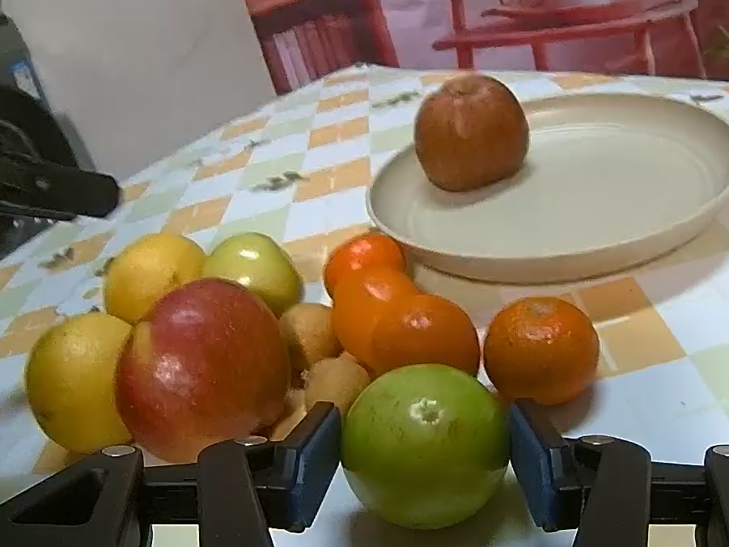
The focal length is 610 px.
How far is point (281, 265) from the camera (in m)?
0.256
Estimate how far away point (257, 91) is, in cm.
125.4
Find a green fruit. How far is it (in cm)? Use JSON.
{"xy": [425, 444], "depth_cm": 12.6}
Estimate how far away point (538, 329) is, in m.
0.182
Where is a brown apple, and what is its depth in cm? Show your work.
Pixel: (471, 133)
Edge pixels: (415, 150), (524, 114)
Size in the image = sqrt((524 - 415)**2 + (150 - 114)**2) = 115 px
Physical size ~ 6.3 cm
Depth = focal length * physical size / size in the image = 610 * 6.3 / 115 = 33.4 cm
